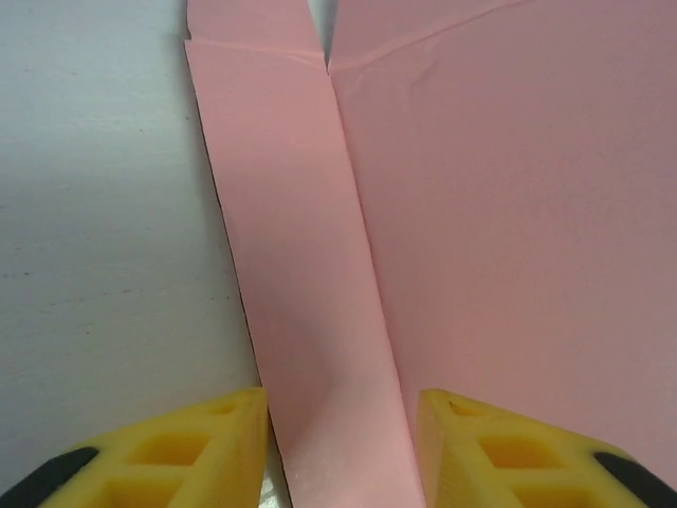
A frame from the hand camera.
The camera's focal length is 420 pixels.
Q1. Measure how much further back the spot at pixel 333,49 is relative to the spot at pixel 183,23.
A1. 0.9 inches

Q2. What depth would a depth sensor at the camera report for the spot at pixel 220,231?
A2. 3.7 inches

Q3. Work out how far the spot at pixel 329,397 is from the camera's viewpoint.
A3. 4.1 inches

